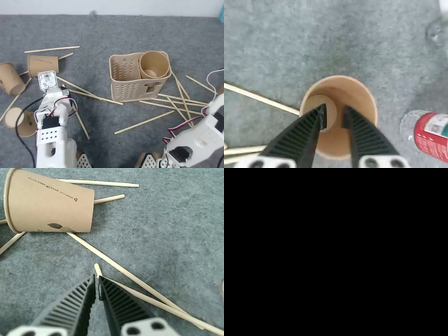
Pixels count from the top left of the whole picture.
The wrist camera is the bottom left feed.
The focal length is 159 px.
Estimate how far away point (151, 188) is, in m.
0.200
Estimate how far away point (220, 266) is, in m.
0.179
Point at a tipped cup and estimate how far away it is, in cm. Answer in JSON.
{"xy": [49, 205], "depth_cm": 14.3}
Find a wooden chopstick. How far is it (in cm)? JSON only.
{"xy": [97, 270], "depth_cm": 16.5}
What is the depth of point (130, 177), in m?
0.204
